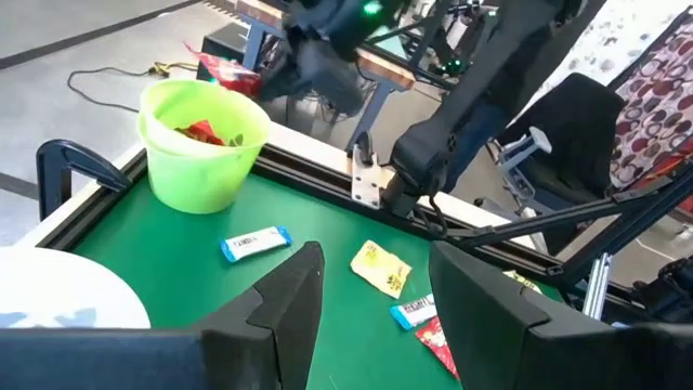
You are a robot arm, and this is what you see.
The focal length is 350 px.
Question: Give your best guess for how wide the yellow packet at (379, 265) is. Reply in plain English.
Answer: The real-world width of the yellow packet at (379, 265) is close to 0.08 metres.

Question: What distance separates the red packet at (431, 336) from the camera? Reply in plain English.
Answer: The camera is separated from the red packet at (431, 336) by 0.43 metres.

